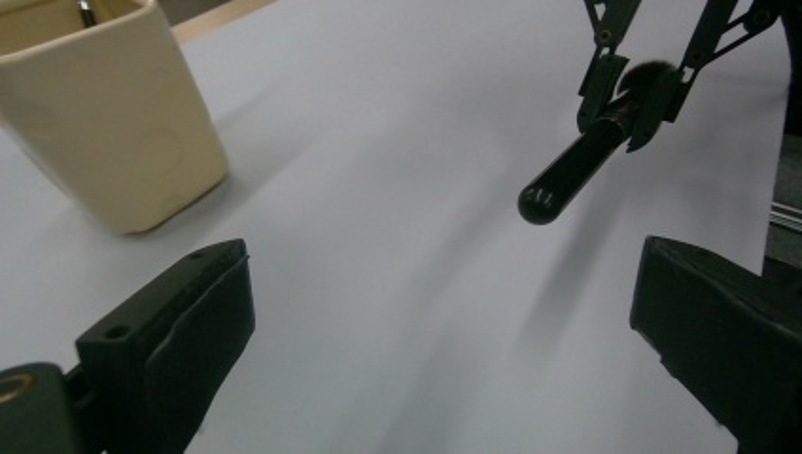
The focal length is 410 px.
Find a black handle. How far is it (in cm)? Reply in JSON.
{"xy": [543, 199], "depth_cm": 15.0}
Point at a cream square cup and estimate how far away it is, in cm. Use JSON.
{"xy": [104, 112], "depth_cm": 18.9}
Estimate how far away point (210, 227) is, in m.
0.244
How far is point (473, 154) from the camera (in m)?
0.281
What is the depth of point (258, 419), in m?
0.171
